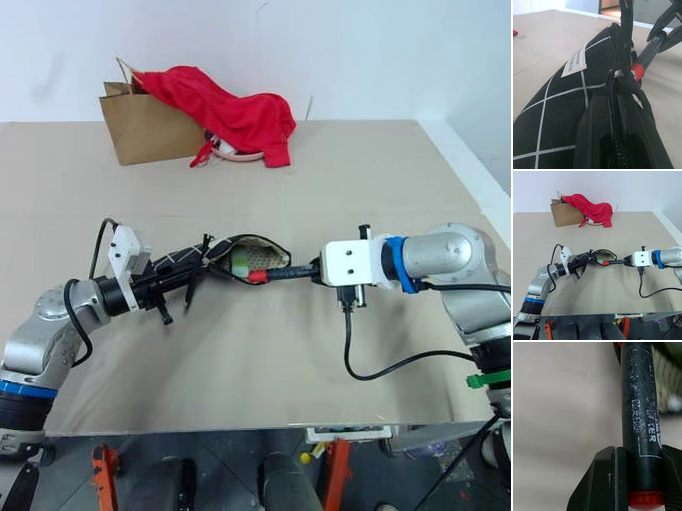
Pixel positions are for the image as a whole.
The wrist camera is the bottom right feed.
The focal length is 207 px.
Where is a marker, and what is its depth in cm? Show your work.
Pixel: (639, 409)
Edges: (621, 409), (657, 407)
Size in pixels = sqrt((657 - 621)**2 + (409 - 407)**2) = 36 px
Actual size ~ 1.7 cm
Depth = focal length * actual size / size in pixels = 207 * 1.7 / 36 = 9.8 cm
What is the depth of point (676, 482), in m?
0.07
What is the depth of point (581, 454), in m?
0.15
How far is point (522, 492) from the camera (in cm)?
12.6
